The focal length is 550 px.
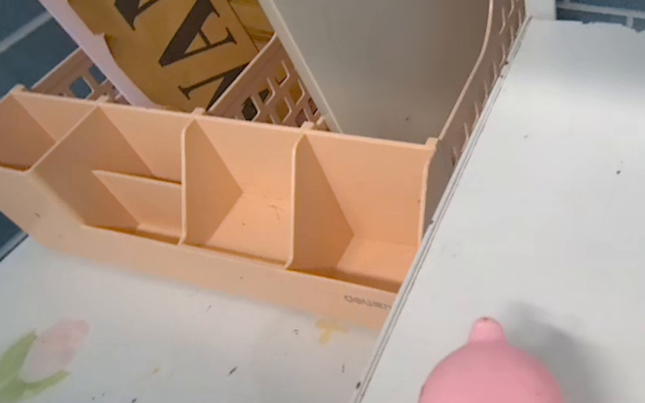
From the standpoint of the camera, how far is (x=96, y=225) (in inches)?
17.64

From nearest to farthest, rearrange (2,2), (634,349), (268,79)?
(634,349) < (268,79) < (2,2)

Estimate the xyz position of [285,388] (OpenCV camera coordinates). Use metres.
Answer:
(-0.019, 0.107, 0.345)

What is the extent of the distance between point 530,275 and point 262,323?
27.3 cm

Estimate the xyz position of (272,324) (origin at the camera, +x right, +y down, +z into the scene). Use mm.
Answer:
(-29, 77, 381)

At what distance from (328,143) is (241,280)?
0.360 feet

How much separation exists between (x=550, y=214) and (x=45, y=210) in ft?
1.28

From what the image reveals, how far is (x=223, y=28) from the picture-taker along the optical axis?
45.6 centimetres

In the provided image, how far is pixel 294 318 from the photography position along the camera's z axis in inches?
14.90

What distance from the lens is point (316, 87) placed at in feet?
1.02

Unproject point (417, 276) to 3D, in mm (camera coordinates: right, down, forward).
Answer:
(27, 20, 150)

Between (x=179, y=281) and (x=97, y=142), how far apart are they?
103 millimetres

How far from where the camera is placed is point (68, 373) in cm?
41.5

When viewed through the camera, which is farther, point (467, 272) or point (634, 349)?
point (467, 272)

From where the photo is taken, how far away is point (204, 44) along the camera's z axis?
1.467 ft

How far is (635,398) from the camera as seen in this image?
0.10 m

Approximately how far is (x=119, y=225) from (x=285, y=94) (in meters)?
0.15

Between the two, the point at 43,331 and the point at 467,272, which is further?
the point at 43,331

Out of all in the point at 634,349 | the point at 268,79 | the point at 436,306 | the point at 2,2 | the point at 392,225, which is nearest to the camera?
the point at 634,349

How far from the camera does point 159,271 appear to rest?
44.1cm

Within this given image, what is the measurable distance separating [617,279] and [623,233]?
15mm

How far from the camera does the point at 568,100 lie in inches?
6.83

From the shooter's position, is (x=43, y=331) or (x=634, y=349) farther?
(x=43, y=331)
